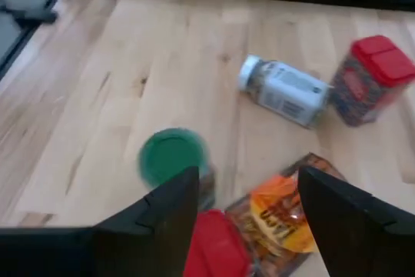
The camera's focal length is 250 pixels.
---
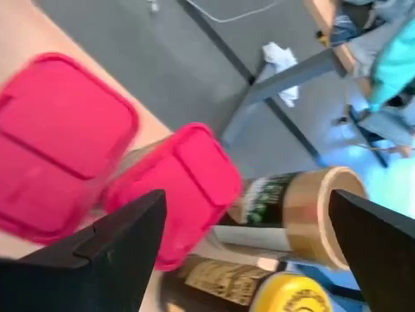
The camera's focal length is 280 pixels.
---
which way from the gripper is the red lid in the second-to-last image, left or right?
Right
